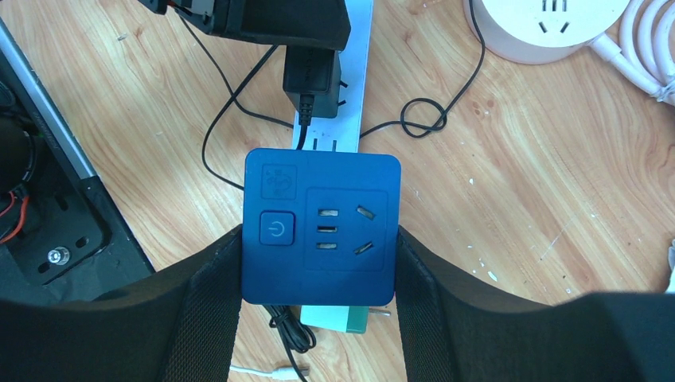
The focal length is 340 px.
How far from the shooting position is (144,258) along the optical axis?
0.861 ft

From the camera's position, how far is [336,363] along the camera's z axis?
0.825ft

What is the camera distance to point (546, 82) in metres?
0.247

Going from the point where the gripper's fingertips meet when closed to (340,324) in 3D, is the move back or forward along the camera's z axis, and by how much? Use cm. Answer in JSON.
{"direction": "forward", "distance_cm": 7.6}

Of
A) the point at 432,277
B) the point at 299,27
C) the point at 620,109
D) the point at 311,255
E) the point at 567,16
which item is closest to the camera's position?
the point at 432,277

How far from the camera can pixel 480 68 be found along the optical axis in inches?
9.83

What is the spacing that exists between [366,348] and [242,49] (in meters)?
0.243

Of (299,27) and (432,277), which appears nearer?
(432,277)

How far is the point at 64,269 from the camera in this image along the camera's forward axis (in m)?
0.258

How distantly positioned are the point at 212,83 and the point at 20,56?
15.8cm

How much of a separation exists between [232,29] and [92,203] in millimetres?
218

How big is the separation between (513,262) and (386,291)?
0.529ft

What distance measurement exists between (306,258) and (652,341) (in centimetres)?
10.1

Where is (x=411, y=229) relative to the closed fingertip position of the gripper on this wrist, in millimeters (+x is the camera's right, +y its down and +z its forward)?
(63, 10, 101)

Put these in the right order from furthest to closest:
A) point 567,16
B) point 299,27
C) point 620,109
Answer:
point 620,109 → point 567,16 → point 299,27

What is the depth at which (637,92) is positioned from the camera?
24.3 cm

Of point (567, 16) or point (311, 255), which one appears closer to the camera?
point (311, 255)

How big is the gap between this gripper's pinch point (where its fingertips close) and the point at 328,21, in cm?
9.8

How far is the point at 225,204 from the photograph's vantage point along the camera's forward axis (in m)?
0.259

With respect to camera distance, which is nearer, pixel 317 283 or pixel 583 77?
pixel 317 283

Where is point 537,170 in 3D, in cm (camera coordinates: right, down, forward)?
(14.7, -1.3, 24.6)

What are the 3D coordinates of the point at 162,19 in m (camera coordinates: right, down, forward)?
(-0.134, -0.133, 0.265)

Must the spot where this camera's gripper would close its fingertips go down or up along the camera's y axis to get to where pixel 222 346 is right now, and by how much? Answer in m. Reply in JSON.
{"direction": "down", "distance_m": 0.032}

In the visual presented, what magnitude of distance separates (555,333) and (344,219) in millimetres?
86

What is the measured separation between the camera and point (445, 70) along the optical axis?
25.1 centimetres

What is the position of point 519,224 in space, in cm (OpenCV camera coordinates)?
(13.4, 2.6, 24.6)

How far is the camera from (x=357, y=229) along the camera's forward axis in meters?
0.126
